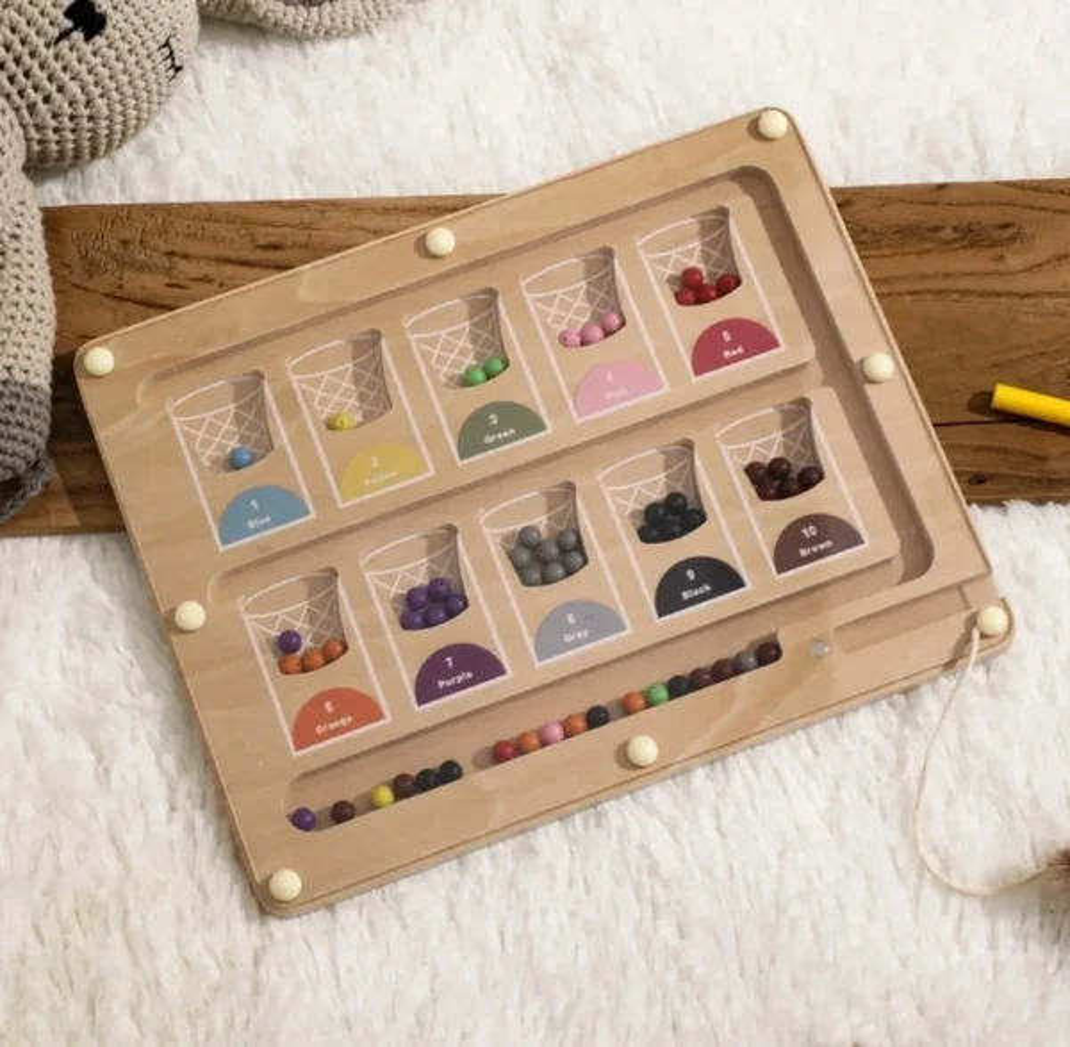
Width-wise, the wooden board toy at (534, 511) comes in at 29.8 cm.
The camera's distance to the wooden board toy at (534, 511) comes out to 77.9 cm.
